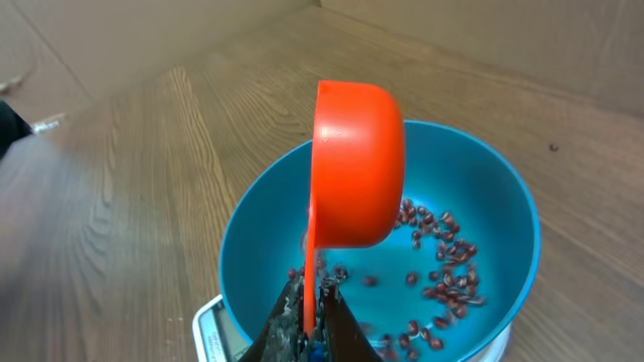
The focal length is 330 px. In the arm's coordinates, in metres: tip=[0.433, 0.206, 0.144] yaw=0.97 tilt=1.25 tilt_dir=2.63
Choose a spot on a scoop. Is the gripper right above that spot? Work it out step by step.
Scoop: pixel (358, 127)
Going straight down, the gripper lands at: (318, 299)
Offset right in the picture ~ 0.020 m
Offset up in the picture ~ 0.037 m
Picture right, in the arm's axes = (cos(yaw), sin(yaw)) = (cos(0.97), sin(0.97)) = (0.565, 0.825)
Picture up, in the arm's axes = (-sin(yaw), cos(yaw)) = (-0.825, 0.565)
Move = offset right * picture right + offset up * picture up = 0.020 * (0.565, 0.825) + 0.037 * (-0.825, 0.565) = (-0.019, 0.037) m
Target = tip + move = (0.433, 0.206) + (-0.019, 0.037) = (0.414, 0.243) m
Length of the move = sqrt((-0.019)**2 + 0.037**2) = 0.042 m
Lined up (within 0.02 m)? 0.042 >= 0.02, so no
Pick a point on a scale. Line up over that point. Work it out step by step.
Scale: pixel (219, 343)
Going straight down, the gripper lands at: (318, 299)
Offset right in the picture ~ -0.110 m
Offset up in the picture ~ 0.044 m (as if seen from straight overhead; perspective puts the point's pixel below the landing spot)
Picture right, in the arm's axes = (cos(yaw), sin(yaw)) = (cos(0.97), sin(0.97)) = (0.565, 0.825)
Picture up, in the arm's axes = (-sin(yaw), cos(yaw)) = (-0.825, 0.565)
Move = offset right * picture right + offset up * picture up = -0.110 * (0.565, 0.825) + 0.044 * (-0.825, 0.565) = (-0.098, -0.066) m
Target = tip + move = (0.433, 0.206) + (-0.098, -0.066) = (0.335, 0.140) m
Length of the move = sqrt((-0.098)**2 + (-0.066)**2) = 0.118 m
Lined up to begin with (within 0.02 m)? 0.118 >= 0.02, so no
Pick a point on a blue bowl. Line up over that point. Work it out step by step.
Blue bowl: pixel (461, 180)
Going straight down, the gripper lands at: (318, 299)
Offset right in the picture ~ 0.075 m
Offset up in the picture ~ 0.107 m
Picture right, in the arm's axes = (cos(yaw), sin(yaw)) = (cos(0.97), sin(0.97)) = (0.565, 0.825)
Picture up, in the arm's axes = (-sin(yaw), cos(yaw)) = (-0.825, 0.565)
Move = offset right * picture right + offset up * picture up = 0.075 * (0.565, 0.825) + 0.107 * (-0.825, 0.565) = (-0.046, 0.122) m
Target = tip + move = (0.433, 0.206) + (-0.046, 0.122) = (0.387, 0.328) m
Length of the move = sqrt((-0.046)**2 + 0.122**2) = 0.130 m
Lined up to begin with (within 0.02 m)? 0.130 >= 0.02, so no
